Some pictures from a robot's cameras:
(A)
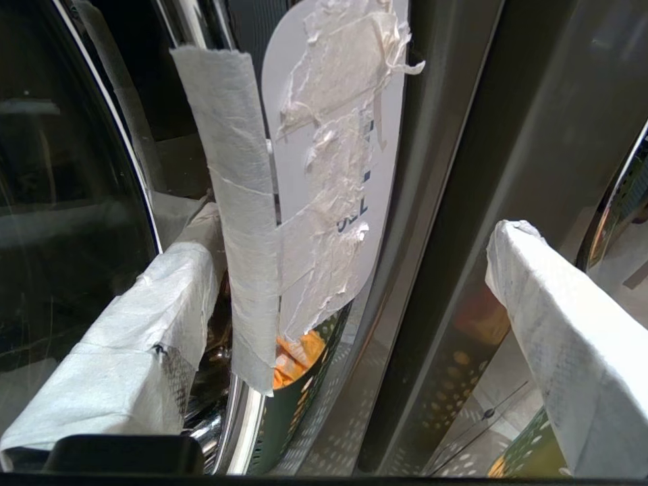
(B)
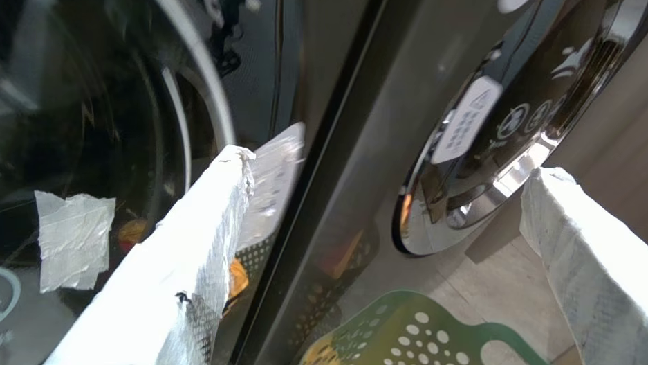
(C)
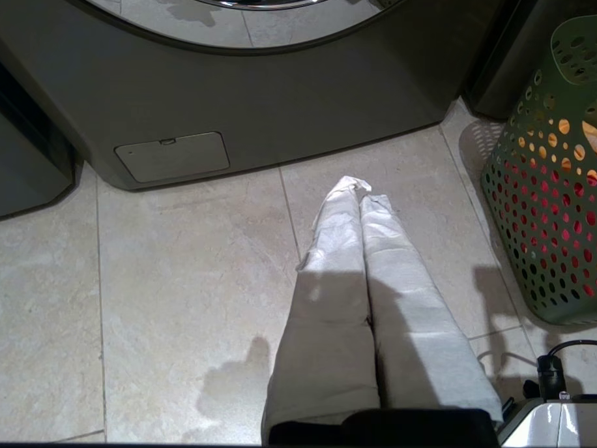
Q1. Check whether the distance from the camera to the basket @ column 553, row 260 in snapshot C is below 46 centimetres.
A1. No

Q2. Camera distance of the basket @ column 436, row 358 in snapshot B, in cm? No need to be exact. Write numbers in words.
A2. Sixty-three centimetres

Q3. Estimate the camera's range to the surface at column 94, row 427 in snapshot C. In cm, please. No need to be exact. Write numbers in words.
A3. Sixty-two centimetres

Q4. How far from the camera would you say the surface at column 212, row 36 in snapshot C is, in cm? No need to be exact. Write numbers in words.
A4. Forty-eight centimetres

